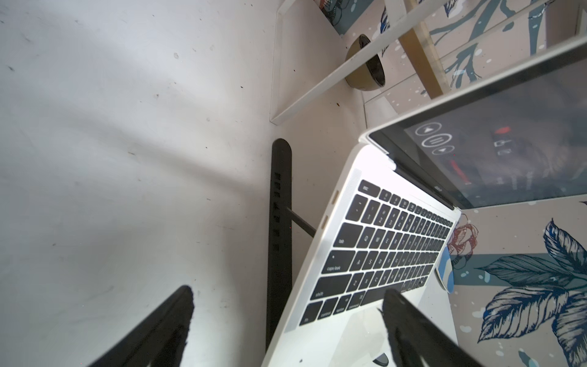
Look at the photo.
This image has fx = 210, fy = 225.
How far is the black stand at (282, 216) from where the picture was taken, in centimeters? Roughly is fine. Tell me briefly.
Looks like 22 centimetres.
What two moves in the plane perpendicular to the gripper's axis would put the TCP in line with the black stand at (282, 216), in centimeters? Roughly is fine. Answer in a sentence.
The gripper should go 1 centimetre to the left and 5 centimetres down.
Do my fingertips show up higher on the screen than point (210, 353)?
Yes.
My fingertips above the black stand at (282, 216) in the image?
No.
